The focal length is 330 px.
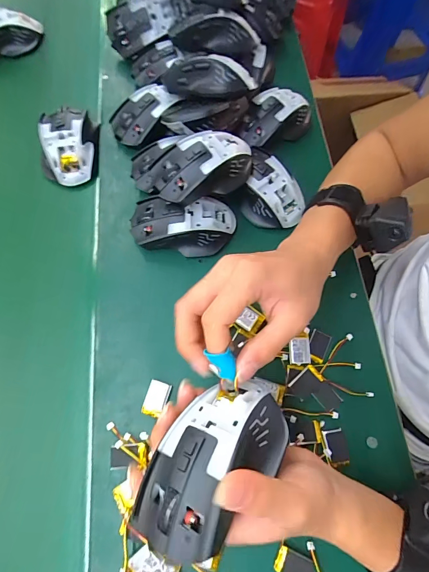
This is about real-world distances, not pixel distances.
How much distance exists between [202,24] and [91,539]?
0.575 metres

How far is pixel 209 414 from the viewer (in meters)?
0.221

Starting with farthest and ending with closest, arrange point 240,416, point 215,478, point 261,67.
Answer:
point 261,67
point 240,416
point 215,478

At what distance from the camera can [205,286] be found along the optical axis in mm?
244

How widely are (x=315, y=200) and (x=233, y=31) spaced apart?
0.881 ft

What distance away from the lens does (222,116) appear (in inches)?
15.94

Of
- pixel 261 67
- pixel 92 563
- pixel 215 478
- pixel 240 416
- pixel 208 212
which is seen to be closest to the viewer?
pixel 215 478

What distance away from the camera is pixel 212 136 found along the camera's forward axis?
358 millimetres

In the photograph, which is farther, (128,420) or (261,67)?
(261,67)

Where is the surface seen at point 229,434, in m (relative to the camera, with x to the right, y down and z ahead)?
(0.009, 0.089, 0.200)

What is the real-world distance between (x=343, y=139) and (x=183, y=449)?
1081 mm

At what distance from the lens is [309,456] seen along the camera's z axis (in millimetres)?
260

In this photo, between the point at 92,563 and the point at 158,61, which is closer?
the point at 92,563

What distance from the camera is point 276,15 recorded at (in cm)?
49.6

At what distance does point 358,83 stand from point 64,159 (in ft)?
3.310

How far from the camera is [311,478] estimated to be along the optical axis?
0.712ft

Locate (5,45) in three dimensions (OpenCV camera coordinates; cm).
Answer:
(-31.2, -35.8, 49.9)

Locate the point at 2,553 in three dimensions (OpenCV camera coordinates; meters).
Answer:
(-0.209, 0.263, 0.330)

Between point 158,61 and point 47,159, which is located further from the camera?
point 158,61

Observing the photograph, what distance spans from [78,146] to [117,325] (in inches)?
9.09

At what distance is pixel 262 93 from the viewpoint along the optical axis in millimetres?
423

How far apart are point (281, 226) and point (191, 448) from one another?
27.5 cm

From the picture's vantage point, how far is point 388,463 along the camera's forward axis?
31.7 centimetres
